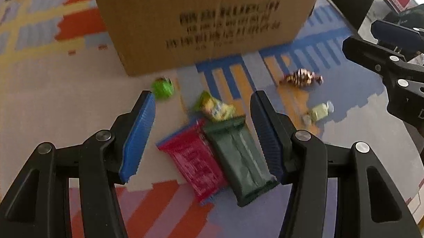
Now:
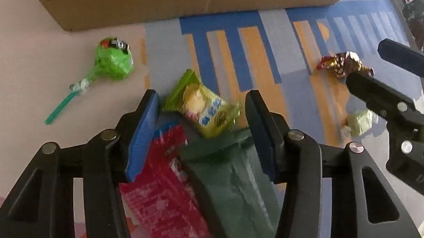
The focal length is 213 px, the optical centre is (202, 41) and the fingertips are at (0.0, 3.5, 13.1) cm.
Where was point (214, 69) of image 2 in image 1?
[217, 89]
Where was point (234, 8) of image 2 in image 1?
[226, 55]
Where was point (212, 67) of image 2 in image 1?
[216, 88]
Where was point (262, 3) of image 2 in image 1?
[242, 50]
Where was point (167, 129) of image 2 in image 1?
[196, 121]
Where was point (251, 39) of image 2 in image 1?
[237, 71]
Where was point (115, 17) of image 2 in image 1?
[161, 66]
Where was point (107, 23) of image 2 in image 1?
[157, 69]
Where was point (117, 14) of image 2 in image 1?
[163, 64]
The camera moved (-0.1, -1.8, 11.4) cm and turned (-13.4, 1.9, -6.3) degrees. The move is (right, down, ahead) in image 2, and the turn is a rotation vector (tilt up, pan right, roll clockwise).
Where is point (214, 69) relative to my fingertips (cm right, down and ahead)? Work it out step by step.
In image 1: (217, 89)
Lens distortion: too large to triangulate
Estimated depth ≈ 13.8 cm
Right of the camera = (x - centre x) × depth / focal length = (214 - 202) × 13.8 / 213 = 0.8 cm
Down from the camera = (y - centre y) × depth / focal length = (69 - 41) × 13.8 / 213 = 1.8 cm
From the fingertips = (right, down, depth) - fingertips = (0.8, 1.8, 13.8) - (0.0, 3.5, 13.1) = (0.8, -1.7, 0.7) cm
Between the fingers? maybe
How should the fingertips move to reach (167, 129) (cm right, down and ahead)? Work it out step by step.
In image 1: (196, 121)
Lens distortion: small
With the camera's turn undone = (196, 121) rotated by (13.4, -1.9, 6.3) degrees = (184, 67)
Parallax in y = 67 - 129 = -62 px
Pixels from centre = 67 - 41 = 26 px
Depth = (focal length × move down - pixels from centre × move ahead) / parallax = (213 × (-1.8) - 26 × 11.4) / (-62) = (-383.4 - 296.4) / (-62) = -679.8 / (-62) = 11.0 cm
Right of the camera ≈ -2.0 cm
Down from the camera ≈ 4.9 cm
From the fingertips = (right, down, depth) - fingertips = (-2.0, 4.9, 11.0) - (0.0, 3.5, 13.1) = (-2.0, 1.4, -2.1) cm
Between the fingers? yes
